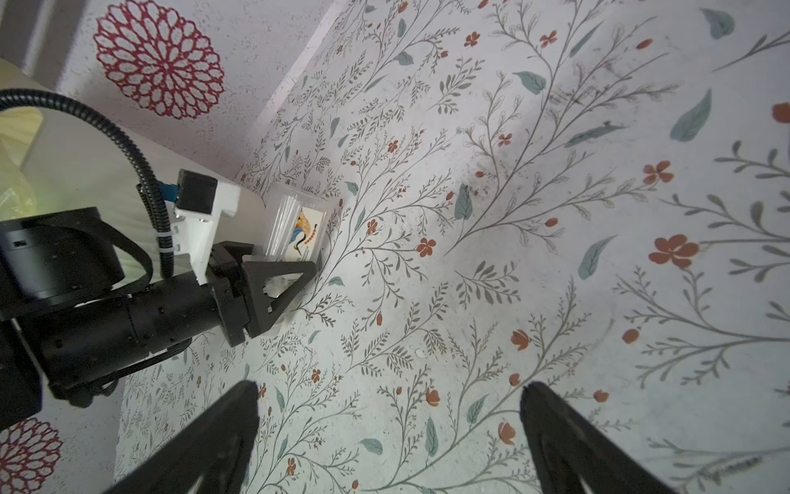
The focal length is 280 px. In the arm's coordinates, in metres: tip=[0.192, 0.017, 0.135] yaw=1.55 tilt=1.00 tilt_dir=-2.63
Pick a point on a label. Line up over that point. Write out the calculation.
Label: pixel (306, 233)
Going straight down, the gripper lands at: (506, 369)
Error right in the picture ≈ -0.208 m
Error up in the picture ≈ 0.136 m
Picture right, in the arm's axes = (cos(yaw), sin(yaw)) = (cos(1.55), sin(1.55)) = (0.021, 1.000)
Picture up, in the arm's axes = (-sin(yaw), cos(yaw)) = (-1.000, 0.021)
Move = error right · picture right + error up · picture up = -0.208 · (0.021, 1.000) + 0.136 · (-1.000, 0.021) = (-0.140, -0.205) m
New position = tip + move = (0.192, 0.017) + (-0.140, -0.205) = (0.052, -0.188) m
Length of the move = √((-0.140)² + (-0.205)²) = 0.248 m
Lined up before moving (within 0.02 m)? 0.248 ≥ 0.02, so no
